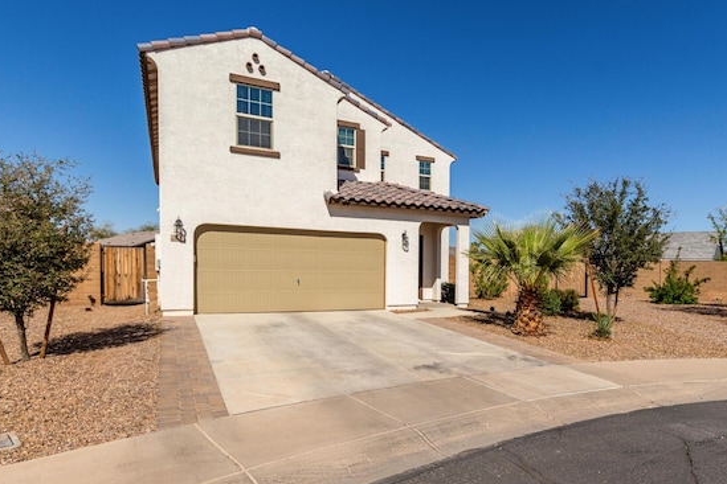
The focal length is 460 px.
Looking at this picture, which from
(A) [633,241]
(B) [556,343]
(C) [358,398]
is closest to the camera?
(C) [358,398]

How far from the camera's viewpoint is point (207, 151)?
1269 cm

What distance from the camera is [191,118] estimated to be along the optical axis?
12527 mm

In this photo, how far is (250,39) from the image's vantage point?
13190 millimetres

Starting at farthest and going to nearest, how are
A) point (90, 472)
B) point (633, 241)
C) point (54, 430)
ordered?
point (633, 241) → point (54, 430) → point (90, 472)

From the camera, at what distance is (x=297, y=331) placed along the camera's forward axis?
10614mm

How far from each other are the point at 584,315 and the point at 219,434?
14.0 metres

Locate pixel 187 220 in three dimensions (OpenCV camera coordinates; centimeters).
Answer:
(-468, -58, 1246)

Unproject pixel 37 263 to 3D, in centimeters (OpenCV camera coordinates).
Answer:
(-502, 34, 731)

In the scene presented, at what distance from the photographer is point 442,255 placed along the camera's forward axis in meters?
18.1

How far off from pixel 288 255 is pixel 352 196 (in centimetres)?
264

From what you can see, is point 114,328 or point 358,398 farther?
point 114,328

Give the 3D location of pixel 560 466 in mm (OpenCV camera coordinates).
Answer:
(1840, 2091, 4133)

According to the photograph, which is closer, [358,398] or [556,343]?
[358,398]

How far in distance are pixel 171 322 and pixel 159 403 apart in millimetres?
6444

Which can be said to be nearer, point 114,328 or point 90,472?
point 90,472

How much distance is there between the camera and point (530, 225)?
10.6 m

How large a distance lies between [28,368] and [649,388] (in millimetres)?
9375

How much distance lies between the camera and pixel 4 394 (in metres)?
5.86

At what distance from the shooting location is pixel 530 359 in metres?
8.31

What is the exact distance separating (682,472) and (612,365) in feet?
14.0

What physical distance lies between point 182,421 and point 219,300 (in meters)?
8.06

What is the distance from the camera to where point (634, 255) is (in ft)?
39.4
